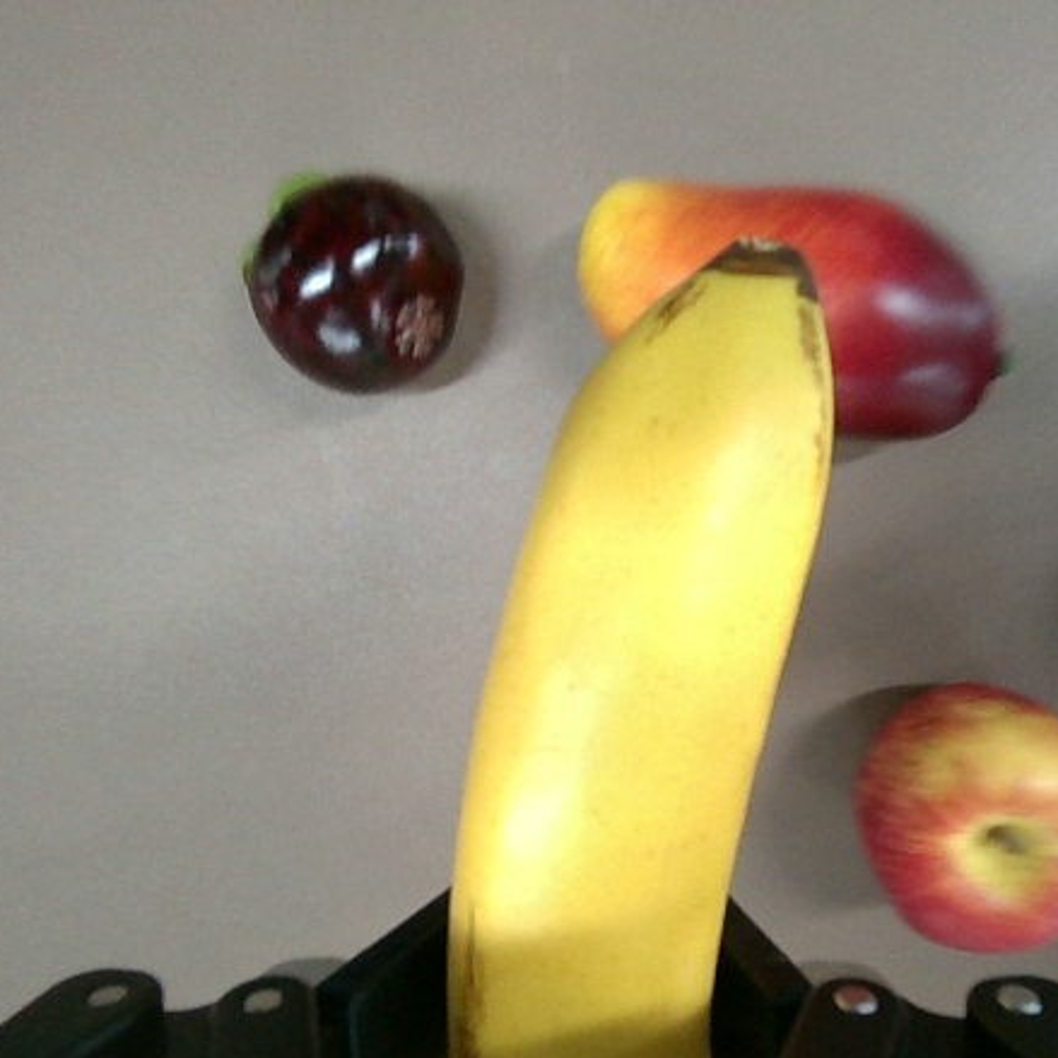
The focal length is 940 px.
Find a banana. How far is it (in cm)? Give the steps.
Pixel: (651, 608)
Edge pixels: (488, 678), (766, 724)
Size in pixels = √((766 − 488)² + (724 − 678)²) = 282 px
Physical size ≈ 3.6 cm
Depth = focal length × physical size / size in pixels = 940 × 3.6 / 282 = 12.0 cm
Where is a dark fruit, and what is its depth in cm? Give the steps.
Pixel: (353, 275)
Edge pixels: (307, 372), (411, 193)
Size in pixels = √((411 − 307)² + (372 − 193)²) = 207 px
Physical size ≈ 5.9 cm
Depth = focal length × physical size / size in pixels = 940 × 5.9 / 207 = 26.8 cm
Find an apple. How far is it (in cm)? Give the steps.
Pixel: (989, 806)
Edge pixels: (989, 685), (989, 950)
Size in pixels = 950 − 685 = 265 px
Physical size ≈ 7.5 cm
Depth = focal length × physical size / size in pixels = 940 × 7.5 / 265 = 26.6 cm
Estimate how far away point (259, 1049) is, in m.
0.10
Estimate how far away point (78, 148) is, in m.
0.30
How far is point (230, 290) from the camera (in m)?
0.30
